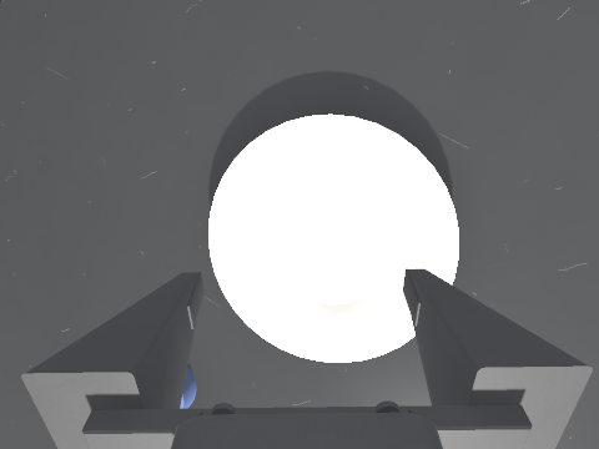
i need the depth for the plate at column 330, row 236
26.6 centimetres from the camera.
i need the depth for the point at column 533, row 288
24.7 centimetres from the camera.
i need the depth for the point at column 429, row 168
23.3 centimetres from the camera.
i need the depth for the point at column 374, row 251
26.1 centimetres from the camera.
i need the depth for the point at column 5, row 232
33.2 centimetres from the camera.
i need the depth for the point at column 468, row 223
24.9 centimetres from the camera.
